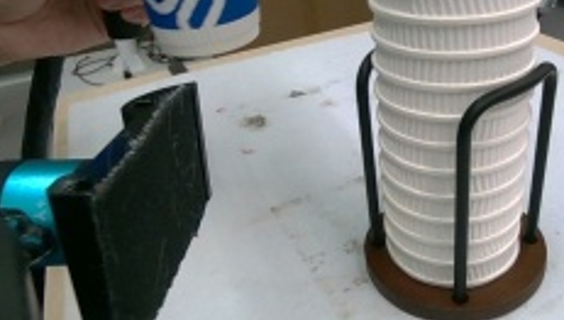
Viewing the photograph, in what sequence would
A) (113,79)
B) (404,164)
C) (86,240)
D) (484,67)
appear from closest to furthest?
(86,240), (484,67), (404,164), (113,79)

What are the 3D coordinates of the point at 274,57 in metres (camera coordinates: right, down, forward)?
(-0.007, -0.129, 0.673)

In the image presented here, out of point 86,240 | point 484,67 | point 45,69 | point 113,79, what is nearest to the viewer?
point 86,240

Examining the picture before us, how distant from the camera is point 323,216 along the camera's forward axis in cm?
37.5

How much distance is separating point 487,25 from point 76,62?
254.9 cm

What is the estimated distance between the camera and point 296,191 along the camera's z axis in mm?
406

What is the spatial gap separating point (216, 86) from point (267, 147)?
0.17 meters

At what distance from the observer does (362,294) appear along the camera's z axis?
0.30m

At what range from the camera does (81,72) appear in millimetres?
2395

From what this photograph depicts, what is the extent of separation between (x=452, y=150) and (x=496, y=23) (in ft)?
0.20

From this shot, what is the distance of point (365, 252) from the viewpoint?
33.4 cm

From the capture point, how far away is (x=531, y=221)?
292 mm

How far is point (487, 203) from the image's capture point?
0.826 ft

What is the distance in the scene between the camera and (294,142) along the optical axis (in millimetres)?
473

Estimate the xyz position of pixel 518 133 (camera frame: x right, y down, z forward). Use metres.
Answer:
(0.113, -0.013, 0.241)

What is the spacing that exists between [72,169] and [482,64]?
0.18m

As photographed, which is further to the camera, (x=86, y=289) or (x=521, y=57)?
(x=521, y=57)

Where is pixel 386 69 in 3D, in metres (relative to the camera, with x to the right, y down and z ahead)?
(0.049, -0.042, 0.243)

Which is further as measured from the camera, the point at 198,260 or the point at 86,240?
the point at 198,260

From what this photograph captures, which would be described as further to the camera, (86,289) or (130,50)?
(130,50)

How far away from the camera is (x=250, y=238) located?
0.37 m

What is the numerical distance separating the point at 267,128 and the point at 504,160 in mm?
290

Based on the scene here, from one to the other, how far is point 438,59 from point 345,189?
7.64 inches
